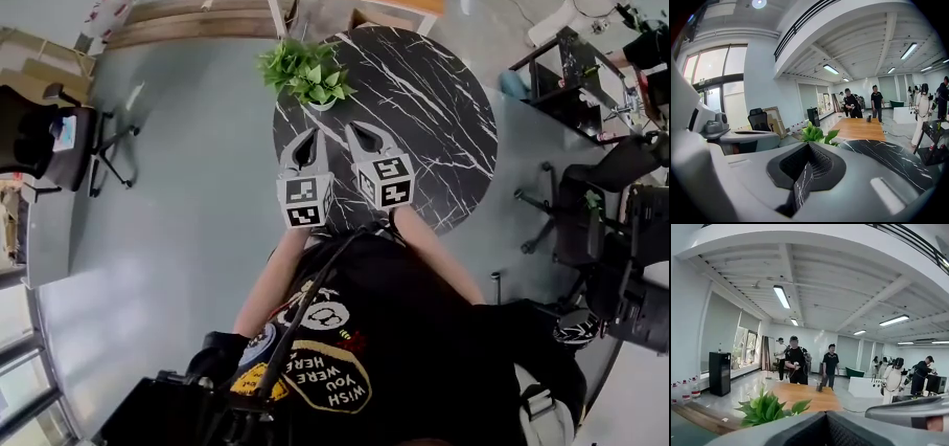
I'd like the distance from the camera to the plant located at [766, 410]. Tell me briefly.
It's about 0.27 meters away.

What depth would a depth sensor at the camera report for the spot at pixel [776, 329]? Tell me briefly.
Estimated at 5.47 meters.

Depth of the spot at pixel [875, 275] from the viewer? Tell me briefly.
Around 1.83 meters.

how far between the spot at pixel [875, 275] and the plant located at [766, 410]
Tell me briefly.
About 2.43 meters apart.

